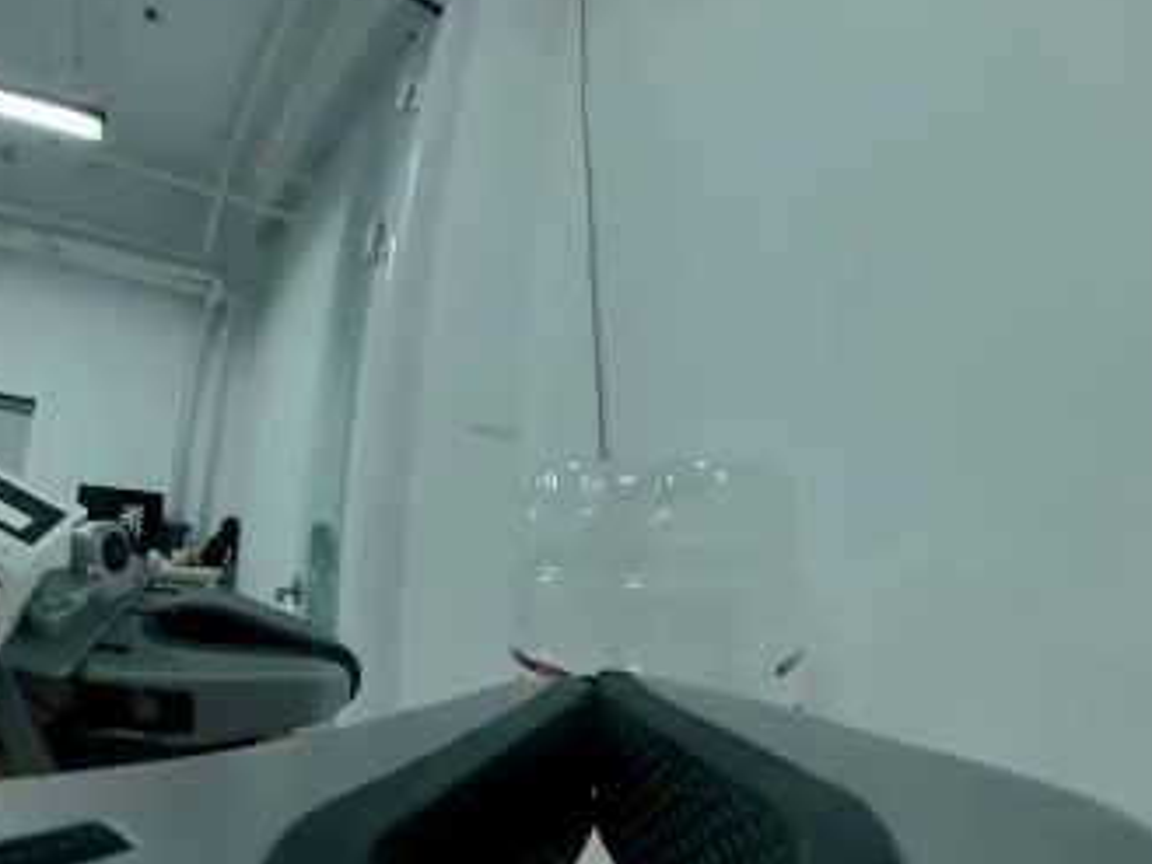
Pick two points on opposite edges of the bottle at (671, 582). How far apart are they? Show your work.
Actual size ≈ 21.9 cm
Endpoints: (516, 582), (803, 582)
Size in the image = 803 − 516 = 287 px
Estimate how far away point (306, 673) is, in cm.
17.8
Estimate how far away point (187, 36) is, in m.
2.01
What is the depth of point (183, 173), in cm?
293.9
